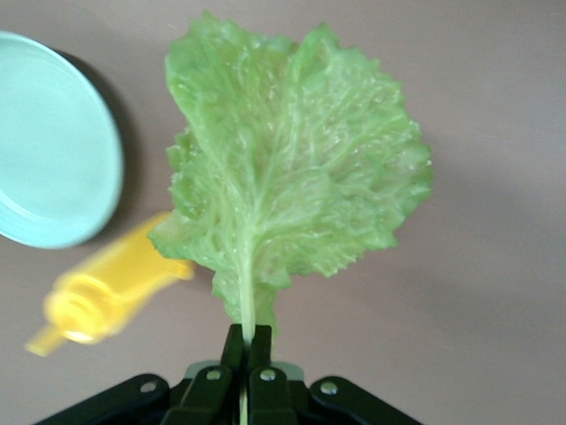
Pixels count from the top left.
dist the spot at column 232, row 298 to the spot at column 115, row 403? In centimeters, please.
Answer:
7.1
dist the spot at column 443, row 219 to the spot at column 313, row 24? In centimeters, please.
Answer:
19.4
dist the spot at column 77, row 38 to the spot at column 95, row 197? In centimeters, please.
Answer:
14.3
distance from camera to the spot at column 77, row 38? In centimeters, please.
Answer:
32.0
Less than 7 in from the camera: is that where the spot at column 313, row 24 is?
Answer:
No
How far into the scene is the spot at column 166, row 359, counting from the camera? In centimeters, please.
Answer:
42.2
